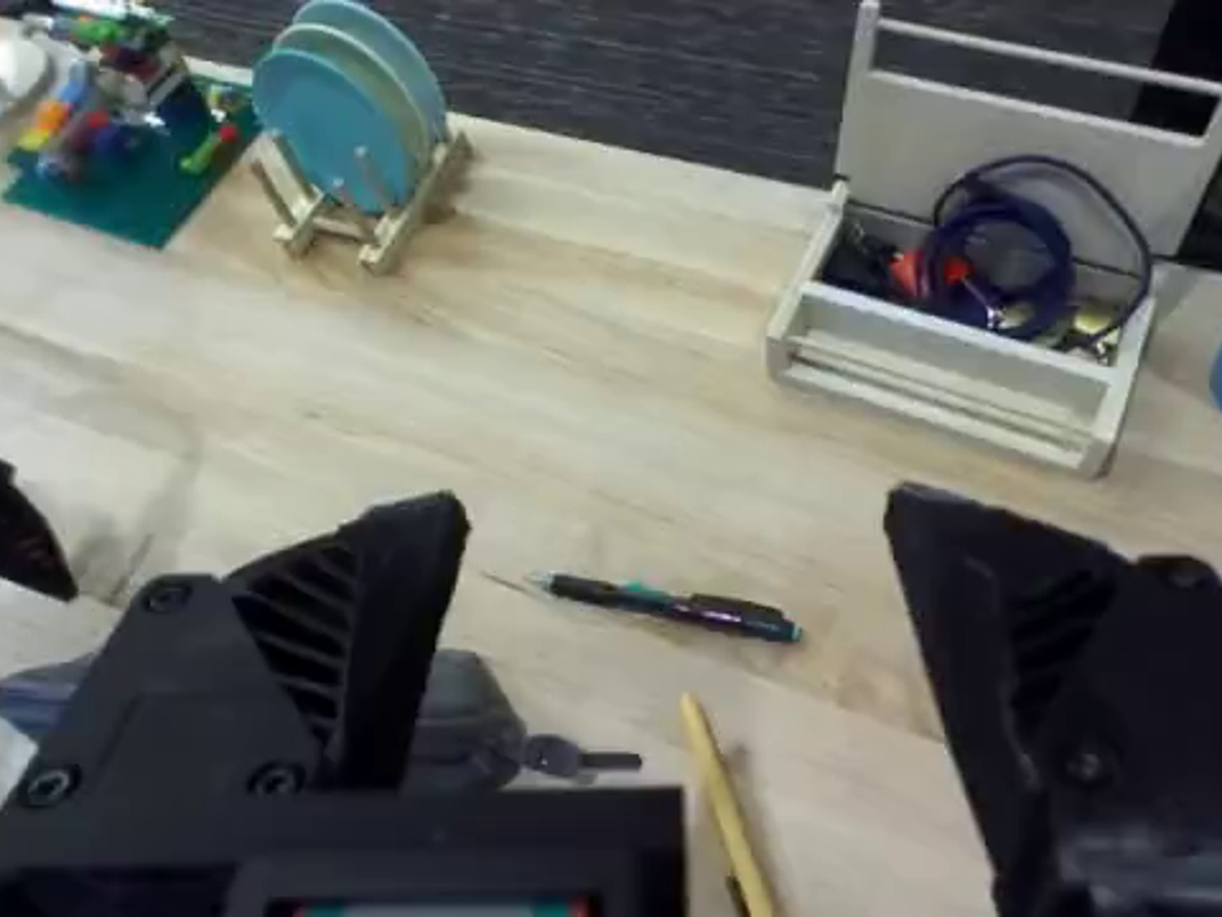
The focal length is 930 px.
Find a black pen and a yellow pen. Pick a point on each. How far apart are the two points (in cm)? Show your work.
Black pen: pixel (673, 604), depth: about 47.1 cm
Yellow pen: pixel (724, 816), depth: about 42.0 cm
Difference across the image: about 9.0 cm
Depth difference = 47.1 - 42.0 = 5.1 cm
Total distance = sqrt(difference across the image^2 + depth difference^2) = sqrt(9.0^2 + 5.1^2) = 10.3 cm
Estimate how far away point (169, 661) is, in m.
0.129
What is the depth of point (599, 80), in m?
2.027
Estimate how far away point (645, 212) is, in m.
0.619
